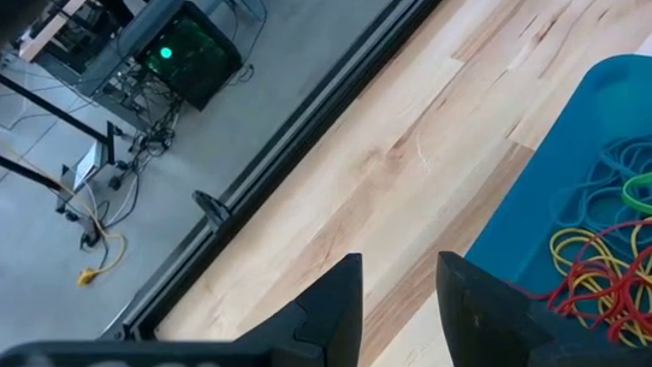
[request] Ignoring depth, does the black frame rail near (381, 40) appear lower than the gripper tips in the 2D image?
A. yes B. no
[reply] B
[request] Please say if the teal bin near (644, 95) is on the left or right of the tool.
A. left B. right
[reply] B
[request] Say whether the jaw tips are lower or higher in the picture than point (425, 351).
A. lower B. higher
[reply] B
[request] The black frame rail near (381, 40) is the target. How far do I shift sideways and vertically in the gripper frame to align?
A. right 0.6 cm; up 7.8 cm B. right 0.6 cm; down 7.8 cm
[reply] A
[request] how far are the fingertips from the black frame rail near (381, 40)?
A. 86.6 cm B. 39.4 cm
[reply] B
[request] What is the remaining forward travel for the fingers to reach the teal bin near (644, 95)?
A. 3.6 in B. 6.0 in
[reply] B
